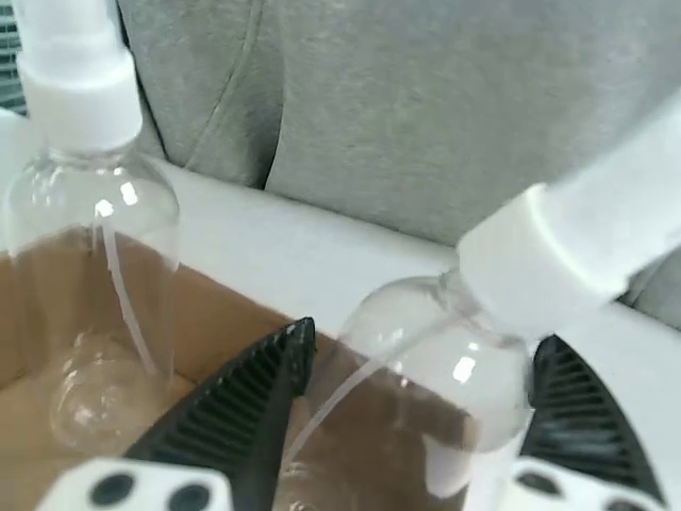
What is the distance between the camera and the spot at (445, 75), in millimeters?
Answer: 242 mm
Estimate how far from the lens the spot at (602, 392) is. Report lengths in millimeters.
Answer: 98 mm
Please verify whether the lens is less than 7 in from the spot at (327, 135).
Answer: no
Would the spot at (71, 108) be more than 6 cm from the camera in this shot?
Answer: yes
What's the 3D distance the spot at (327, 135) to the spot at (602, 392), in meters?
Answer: 0.219 m
